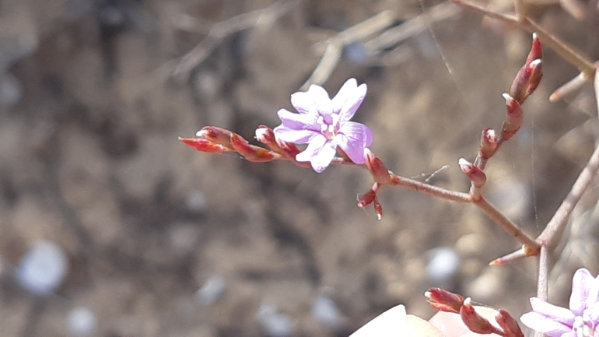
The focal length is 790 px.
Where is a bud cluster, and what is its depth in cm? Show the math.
Position in the image: (241, 145)
Endpoints: (179, 138), (300, 150)
Apparent span = sqrt((300 - 179)**2 + (150 - 138)**2) = 122 px
Physical span ~ 1.6 cm
Distance = focal length * physical span / apparent span = 790 * 1.6 / 122 = 10.4 cm
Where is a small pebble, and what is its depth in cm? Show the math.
Position in the image: (43, 268)
Endpoints: (27, 290), (57, 245)
Apparent span = sqrt((57 - 27)**2 + (290 - 245)**2) = 54 px
Physical span ~ 1.4 cm
Distance = focal length * physical span / apparent span = 790 * 1.4 / 54 = 20.5 cm
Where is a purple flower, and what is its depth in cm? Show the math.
Position in the image: (326, 124)
Endpoints: (274, 131), (366, 126)
Apparent span = sqrt((366 - 274)**2 + (131 - 126)**2) = 92 px
Physical span ~ 1.2 cm
Distance = focal length * physical span / apparent span = 790 * 1.2 / 92 = 10.3 cm
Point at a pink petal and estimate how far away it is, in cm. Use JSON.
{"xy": [581, 290], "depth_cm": 9.3}
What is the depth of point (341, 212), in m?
0.195
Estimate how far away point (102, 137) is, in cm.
20.0
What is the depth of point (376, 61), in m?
0.192
